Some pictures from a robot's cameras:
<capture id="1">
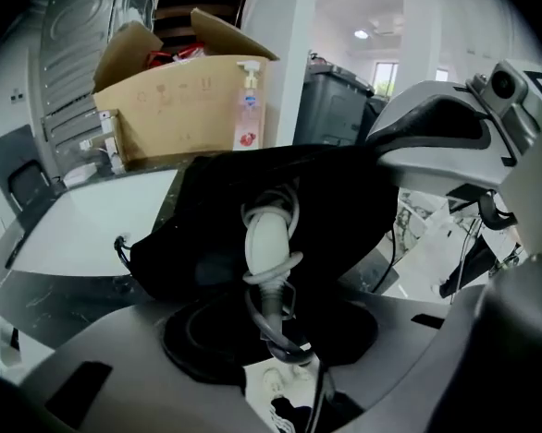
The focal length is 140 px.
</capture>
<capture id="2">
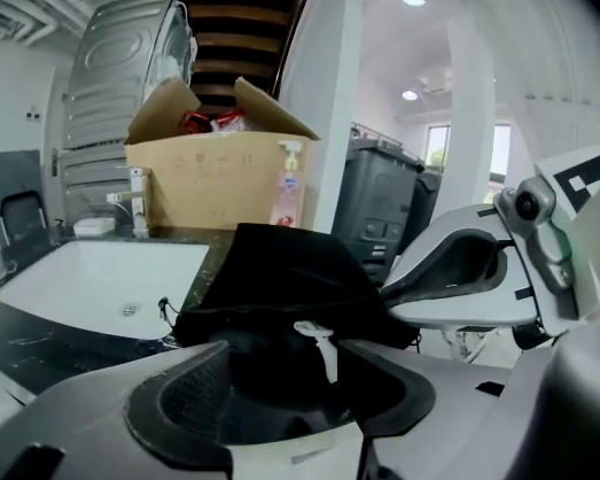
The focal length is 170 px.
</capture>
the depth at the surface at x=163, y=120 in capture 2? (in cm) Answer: 43.3 cm
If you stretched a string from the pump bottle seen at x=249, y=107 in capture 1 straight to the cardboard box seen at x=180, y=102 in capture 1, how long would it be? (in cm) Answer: 18.7 cm
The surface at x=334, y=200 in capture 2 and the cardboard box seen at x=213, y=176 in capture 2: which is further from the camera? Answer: the surface at x=334, y=200 in capture 2
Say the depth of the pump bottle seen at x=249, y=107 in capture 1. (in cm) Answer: 29.8 cm
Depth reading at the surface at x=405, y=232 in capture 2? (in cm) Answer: 119.4 cm
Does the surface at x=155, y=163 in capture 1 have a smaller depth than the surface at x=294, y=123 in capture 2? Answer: yes
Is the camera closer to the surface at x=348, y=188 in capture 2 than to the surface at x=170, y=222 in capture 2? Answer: no
